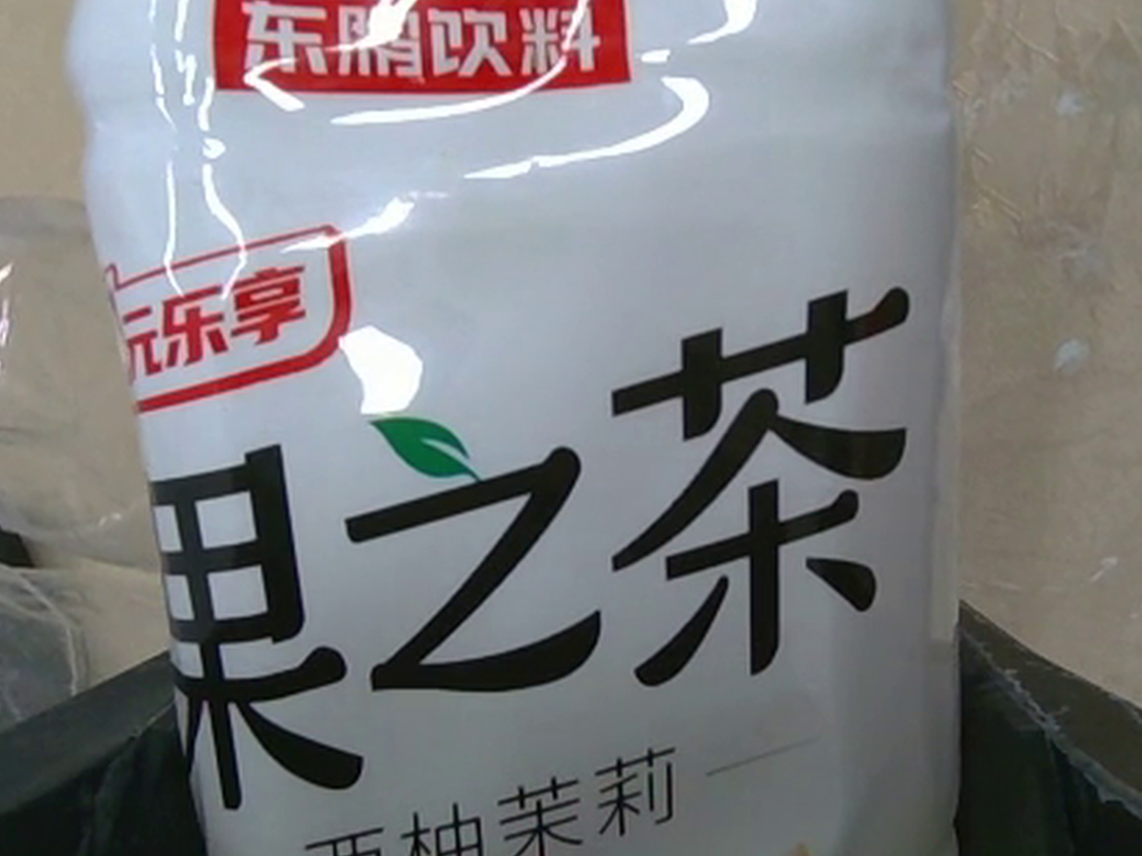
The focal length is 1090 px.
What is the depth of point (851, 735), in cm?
8.3
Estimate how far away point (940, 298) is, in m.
0.08
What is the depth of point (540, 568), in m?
0.08
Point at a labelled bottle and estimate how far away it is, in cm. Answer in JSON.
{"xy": [509, 65], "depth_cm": 7.0}
